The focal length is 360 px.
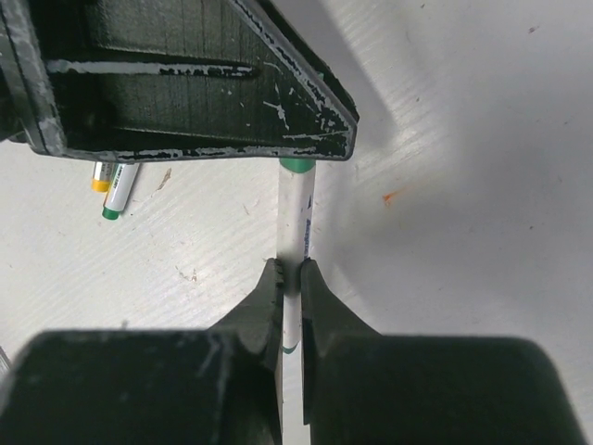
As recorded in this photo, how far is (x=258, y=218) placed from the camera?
17.9cm

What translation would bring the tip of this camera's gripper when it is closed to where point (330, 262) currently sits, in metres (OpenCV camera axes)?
(0.017, 0.000, 0.021)

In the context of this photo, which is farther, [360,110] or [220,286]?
[220,286]

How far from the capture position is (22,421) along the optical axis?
30 millimetres

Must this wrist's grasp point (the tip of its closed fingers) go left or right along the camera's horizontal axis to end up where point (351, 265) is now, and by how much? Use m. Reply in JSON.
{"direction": "right", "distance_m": 0.026}

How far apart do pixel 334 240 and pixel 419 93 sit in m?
0.071

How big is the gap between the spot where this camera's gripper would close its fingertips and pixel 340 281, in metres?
0.031

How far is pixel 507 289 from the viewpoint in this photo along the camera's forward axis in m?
0.145

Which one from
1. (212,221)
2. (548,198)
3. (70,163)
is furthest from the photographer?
(70,163)

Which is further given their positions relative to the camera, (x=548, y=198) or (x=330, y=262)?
(x=330, y=262)

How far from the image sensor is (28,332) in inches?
10.82

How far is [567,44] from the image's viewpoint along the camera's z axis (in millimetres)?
121

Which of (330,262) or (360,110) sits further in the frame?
(330,262)

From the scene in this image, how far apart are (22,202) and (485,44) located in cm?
28.4

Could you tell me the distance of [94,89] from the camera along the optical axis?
0.091 meters

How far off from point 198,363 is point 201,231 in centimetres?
16.6

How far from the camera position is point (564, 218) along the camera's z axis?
0.433 ft

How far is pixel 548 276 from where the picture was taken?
0.453 ft

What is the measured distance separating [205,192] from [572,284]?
6.51 inches

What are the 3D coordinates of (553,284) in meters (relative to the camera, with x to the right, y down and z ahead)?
(0.099, 0.023, 0.138)

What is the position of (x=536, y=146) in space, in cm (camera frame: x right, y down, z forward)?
(8.7, -2.9, 13.0)

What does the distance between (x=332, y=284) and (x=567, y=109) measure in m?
0.114

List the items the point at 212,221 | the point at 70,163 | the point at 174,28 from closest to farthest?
the point at 174,28 → the point at 212,221 → the point at 70,163

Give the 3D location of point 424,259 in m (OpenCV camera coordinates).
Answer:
(0.054, 0.015, 0.154)

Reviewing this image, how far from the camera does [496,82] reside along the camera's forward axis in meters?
0.130

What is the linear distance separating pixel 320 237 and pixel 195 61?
0.321 feet

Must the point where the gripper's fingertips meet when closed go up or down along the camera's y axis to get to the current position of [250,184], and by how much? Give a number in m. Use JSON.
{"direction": "up", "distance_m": 0.038}
